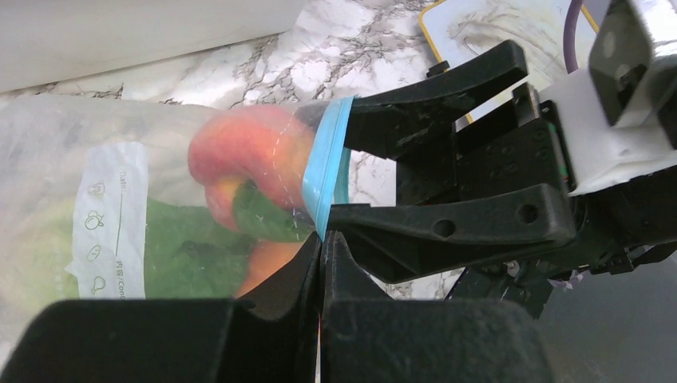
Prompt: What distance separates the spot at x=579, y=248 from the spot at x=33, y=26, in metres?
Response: 0.396

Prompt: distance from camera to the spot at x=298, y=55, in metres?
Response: 0.470

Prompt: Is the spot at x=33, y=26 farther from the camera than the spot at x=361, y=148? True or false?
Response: True

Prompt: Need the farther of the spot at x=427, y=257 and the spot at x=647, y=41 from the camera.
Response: spot at x=427, y=257

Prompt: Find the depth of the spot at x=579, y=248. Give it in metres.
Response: 0.200

